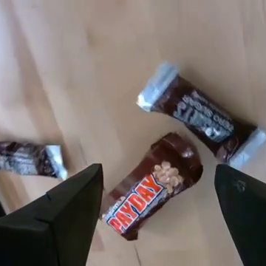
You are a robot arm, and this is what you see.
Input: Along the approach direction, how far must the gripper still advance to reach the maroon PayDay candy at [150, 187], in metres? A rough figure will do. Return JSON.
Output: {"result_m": 0.04}
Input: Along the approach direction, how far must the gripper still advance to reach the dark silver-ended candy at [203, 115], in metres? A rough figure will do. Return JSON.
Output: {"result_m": 0.04}
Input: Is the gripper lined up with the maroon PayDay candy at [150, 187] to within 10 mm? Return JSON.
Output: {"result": false}
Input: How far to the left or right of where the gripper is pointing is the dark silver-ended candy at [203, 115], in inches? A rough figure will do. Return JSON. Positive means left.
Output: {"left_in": -1}
